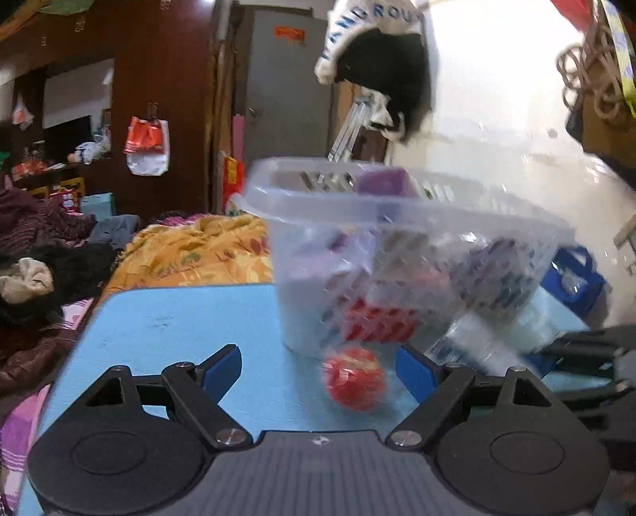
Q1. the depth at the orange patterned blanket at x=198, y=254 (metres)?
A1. 0.900 metres.

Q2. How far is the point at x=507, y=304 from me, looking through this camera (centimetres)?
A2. The depth is 23.2 centimetres.

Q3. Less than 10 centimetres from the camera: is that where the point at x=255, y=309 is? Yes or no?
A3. no

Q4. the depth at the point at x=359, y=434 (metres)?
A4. It's about 0.062 metres away.

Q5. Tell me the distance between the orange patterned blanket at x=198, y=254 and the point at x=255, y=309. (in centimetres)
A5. My estimate is 71.3 centimetres.

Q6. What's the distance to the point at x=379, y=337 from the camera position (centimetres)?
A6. That's 22.2 centimetres.

